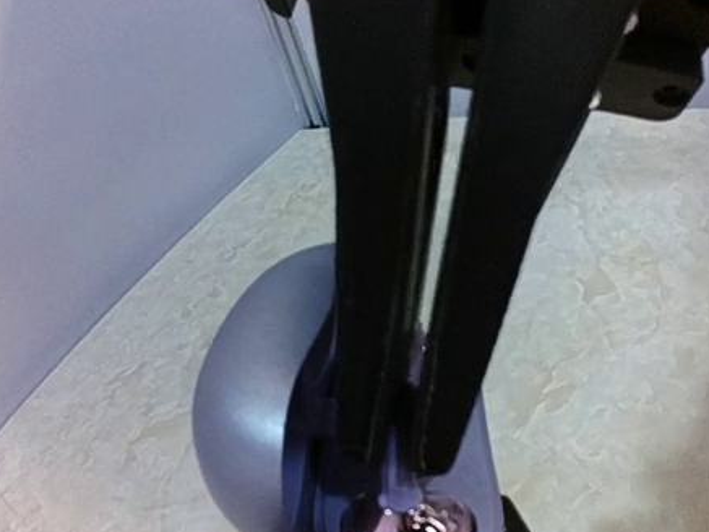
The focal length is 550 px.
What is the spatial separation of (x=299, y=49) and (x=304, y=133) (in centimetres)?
14.7

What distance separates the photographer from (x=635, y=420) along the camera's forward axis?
296mm

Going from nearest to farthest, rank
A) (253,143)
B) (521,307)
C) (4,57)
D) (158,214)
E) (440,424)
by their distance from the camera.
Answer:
1. (440,424)
2. (521,307)
3. (4,57)
4. (158,214)
5. (253,143)

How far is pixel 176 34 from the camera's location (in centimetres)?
67.4

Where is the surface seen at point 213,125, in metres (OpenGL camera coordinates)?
(-0.201, 0.196, -0.747)

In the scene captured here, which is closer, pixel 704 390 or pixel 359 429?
pixel 359 429

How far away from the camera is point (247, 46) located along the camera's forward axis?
79.2 centimetres

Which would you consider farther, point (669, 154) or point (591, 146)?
point (591, 146)

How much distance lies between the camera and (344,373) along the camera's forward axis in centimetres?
6.3

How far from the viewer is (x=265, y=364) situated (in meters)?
0.069

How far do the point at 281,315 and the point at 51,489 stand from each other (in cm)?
45.0

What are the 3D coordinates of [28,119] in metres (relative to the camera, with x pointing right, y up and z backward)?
(-0.358, 0.153, -0.517)

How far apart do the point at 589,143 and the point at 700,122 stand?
0.141 meters

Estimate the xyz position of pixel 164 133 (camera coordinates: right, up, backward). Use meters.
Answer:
(-0.249, 0.169, -0.678)

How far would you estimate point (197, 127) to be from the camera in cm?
72.2

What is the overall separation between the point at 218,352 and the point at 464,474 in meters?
0.039

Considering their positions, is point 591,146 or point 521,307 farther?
point 591,146

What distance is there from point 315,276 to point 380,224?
2.6 centimetres

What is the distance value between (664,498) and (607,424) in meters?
0.063

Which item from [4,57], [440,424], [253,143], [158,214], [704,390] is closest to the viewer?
[440,424]

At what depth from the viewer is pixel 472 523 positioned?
6.7 centimetres

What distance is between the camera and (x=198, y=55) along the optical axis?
2.338 feet

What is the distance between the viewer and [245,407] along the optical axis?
0.065 meters
